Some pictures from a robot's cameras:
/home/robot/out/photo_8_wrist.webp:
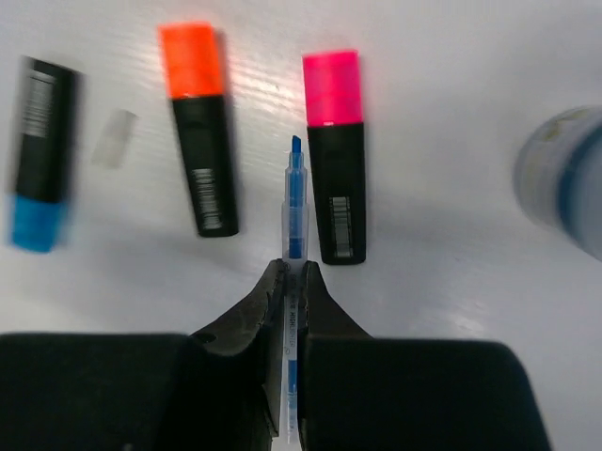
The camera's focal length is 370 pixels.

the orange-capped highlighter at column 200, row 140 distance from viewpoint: 7.2 inches.
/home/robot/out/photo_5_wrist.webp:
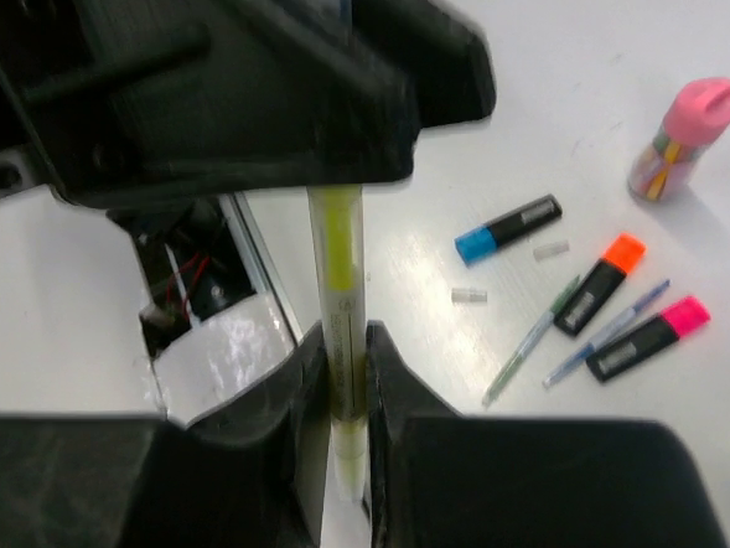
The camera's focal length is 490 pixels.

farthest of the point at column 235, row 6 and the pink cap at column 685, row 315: The pink cap at column 685, row 315.
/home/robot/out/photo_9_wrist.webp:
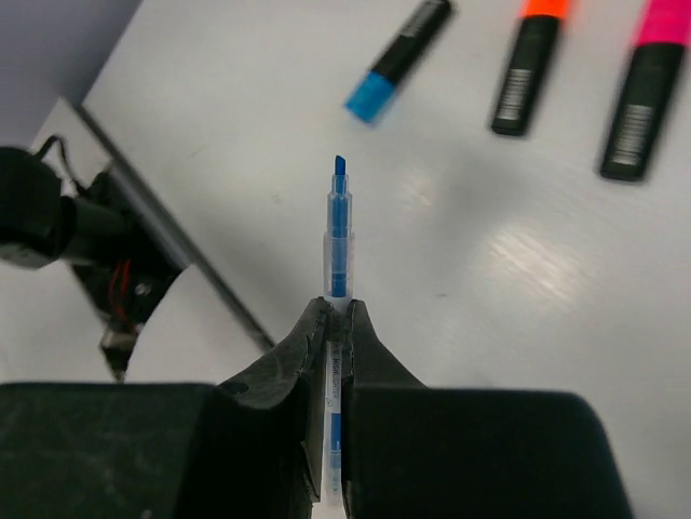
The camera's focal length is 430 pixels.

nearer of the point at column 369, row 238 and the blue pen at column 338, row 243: The blue pen at column 338, row 243.
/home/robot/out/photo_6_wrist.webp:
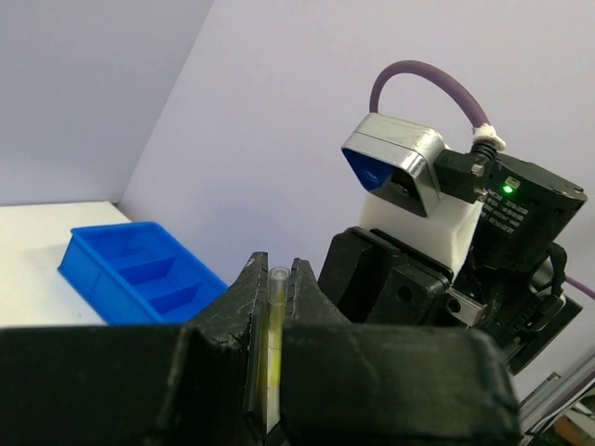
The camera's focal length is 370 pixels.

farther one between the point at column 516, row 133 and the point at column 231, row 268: The point at column 231, row 268.
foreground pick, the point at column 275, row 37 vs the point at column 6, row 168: The point at column 6, row 168.
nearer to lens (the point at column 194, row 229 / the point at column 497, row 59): The point at column 497, row 59.
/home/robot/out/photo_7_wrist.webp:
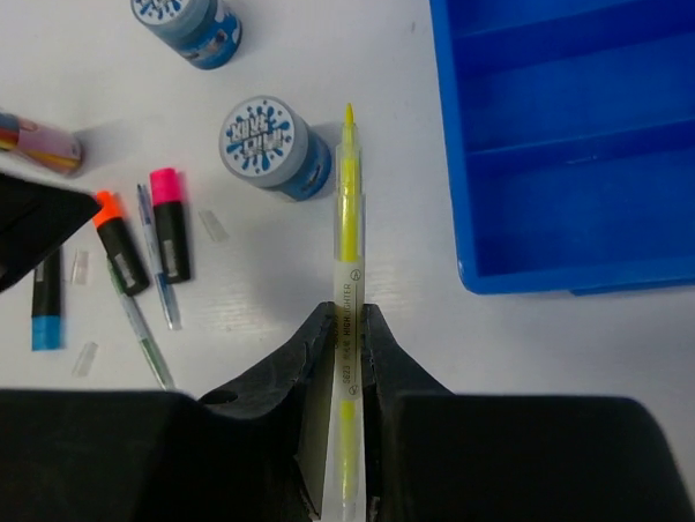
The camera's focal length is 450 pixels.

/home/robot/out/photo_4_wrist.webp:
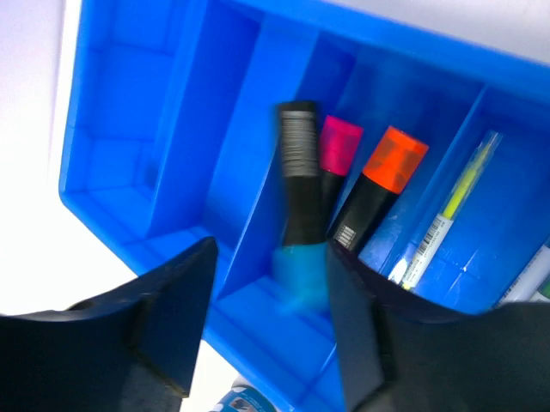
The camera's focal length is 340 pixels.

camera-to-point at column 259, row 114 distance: 10.3 inches.
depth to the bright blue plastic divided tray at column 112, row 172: 12.0 inches.
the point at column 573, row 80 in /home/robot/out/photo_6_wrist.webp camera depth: 23.1 inches.
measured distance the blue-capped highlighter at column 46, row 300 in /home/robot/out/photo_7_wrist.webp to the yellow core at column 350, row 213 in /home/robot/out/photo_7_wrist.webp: 16.8 inches.
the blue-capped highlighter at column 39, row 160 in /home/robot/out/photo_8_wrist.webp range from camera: 7.7 inches.
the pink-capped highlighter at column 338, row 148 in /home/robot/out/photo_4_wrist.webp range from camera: 8.2 inches.
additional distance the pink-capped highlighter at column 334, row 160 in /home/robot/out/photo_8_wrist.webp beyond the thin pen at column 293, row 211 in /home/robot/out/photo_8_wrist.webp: 1.8 inches.
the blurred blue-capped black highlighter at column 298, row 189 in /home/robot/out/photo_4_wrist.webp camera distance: 8.0 inches.
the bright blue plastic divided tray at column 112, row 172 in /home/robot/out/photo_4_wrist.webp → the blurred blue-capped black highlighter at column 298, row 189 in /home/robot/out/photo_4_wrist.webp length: 7.7 inches.
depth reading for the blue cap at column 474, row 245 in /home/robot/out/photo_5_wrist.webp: 18.2 inches.
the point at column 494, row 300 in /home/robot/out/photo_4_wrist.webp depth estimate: 7.6 inches.
